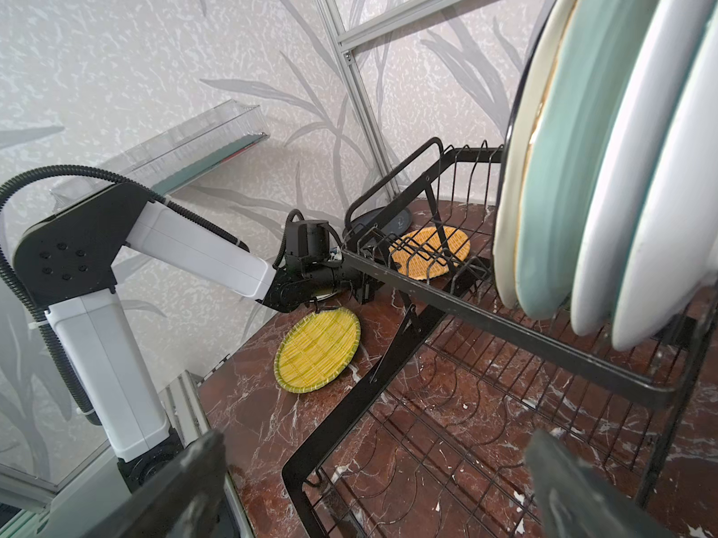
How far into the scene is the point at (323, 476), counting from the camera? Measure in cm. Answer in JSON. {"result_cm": 42}
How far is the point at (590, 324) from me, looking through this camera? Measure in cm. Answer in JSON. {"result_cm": 14}
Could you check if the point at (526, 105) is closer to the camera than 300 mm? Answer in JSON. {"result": true}
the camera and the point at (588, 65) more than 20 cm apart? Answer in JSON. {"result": false}
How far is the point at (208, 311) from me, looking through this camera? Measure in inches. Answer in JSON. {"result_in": 29}
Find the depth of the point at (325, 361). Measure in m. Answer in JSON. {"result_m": 0.55}
